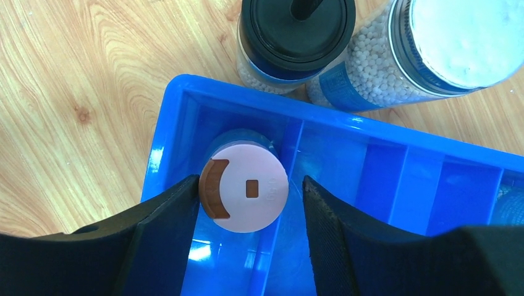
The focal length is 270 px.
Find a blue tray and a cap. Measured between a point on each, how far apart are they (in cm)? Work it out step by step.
Blue tray: pixel (421, 179), depth ≈ 26.3 cm
Cap: pixel (243, 184), depth ≈ 13.6 cm
Gap across the image ≈ 17.0 cm
Depth gap = 26.3 − 13.6 = 12.7 cm
Straight-line distance = √(gap across the image² + depth gap²) = √(17.0² + 12.7²) = 21.2 cm
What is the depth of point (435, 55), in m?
0.104
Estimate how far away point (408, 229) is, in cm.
26.6
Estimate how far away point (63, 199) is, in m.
0.236
